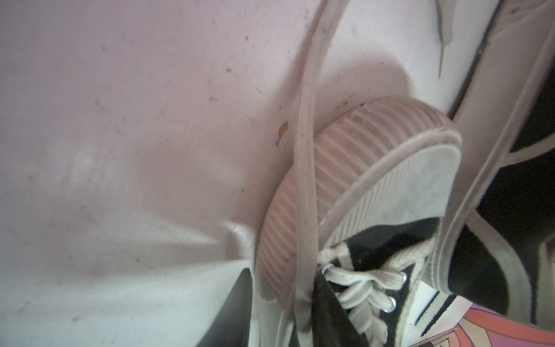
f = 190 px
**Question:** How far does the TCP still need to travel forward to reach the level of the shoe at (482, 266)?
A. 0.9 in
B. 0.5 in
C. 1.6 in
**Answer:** B

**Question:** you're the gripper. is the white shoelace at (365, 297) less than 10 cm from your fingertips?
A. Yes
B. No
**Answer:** A

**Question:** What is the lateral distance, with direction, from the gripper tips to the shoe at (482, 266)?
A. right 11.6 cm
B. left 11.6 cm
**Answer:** A

